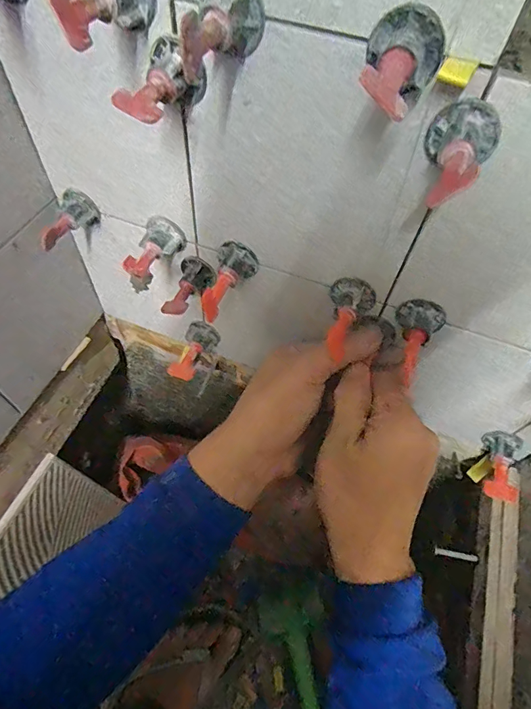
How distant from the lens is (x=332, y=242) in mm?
273

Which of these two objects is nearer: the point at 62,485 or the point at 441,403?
the point at 441,403

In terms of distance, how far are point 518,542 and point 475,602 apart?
6.4cm

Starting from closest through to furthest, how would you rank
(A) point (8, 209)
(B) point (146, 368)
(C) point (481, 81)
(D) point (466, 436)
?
(C) point (481, 81), (A) point (8, 209), (D) point (466, 436), (B) point (146, 368)

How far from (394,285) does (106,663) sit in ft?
1.026

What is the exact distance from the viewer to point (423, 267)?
0.263m

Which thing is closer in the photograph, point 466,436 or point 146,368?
point 466,436

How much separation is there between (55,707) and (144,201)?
334 millimetres

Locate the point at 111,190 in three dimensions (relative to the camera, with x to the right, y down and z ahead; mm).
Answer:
(-118, -125, 312)

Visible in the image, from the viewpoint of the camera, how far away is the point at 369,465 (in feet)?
0.801

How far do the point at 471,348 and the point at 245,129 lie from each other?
0.705ft

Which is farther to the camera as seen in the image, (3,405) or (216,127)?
(3,405)

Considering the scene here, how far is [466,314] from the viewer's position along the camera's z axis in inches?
10.94

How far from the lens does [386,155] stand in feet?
0.699

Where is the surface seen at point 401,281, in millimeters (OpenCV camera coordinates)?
(92, -50, 277)

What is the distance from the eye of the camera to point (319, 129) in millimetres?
215

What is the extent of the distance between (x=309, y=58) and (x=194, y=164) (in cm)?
9.6

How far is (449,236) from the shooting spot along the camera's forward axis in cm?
23.9

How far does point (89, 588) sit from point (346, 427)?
0.202m

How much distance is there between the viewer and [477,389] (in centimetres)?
33.6

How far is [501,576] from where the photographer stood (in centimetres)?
34.3

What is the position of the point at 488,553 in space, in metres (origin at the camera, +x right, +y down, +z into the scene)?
(0.193, 0.172, 0.354)

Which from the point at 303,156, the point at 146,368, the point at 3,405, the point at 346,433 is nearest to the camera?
the point at 303,156
